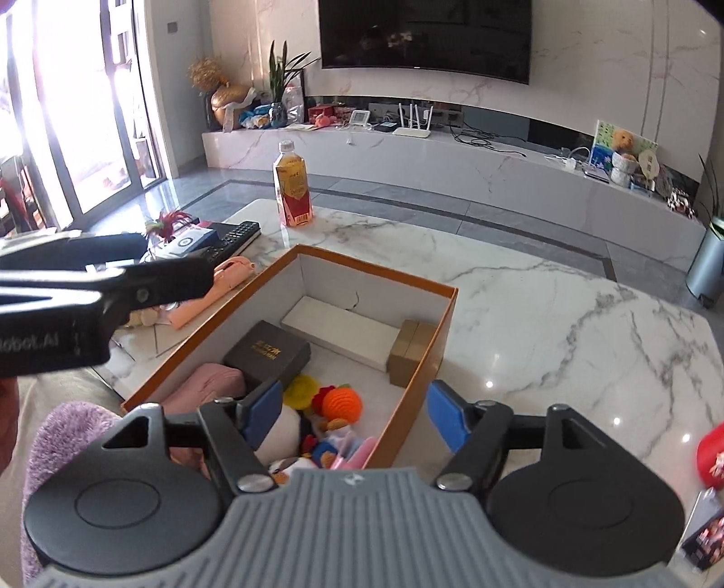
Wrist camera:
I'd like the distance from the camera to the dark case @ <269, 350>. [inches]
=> 14.8 in
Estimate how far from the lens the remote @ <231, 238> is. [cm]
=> 64.8 cm
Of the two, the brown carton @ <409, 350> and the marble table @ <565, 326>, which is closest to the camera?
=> the brown carton
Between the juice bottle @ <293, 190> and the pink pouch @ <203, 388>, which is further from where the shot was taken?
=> the juice bottle
